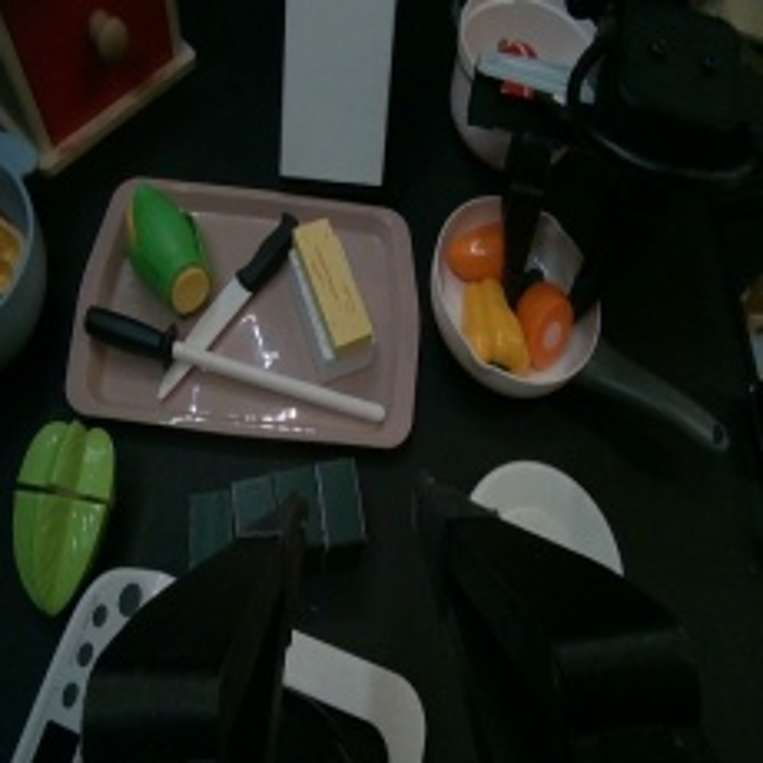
* **the tray length (cm):** 21.4
* **d(the white plate @ x=539, y=499, the tray @ x=104, y=383) (cm):** 26.9
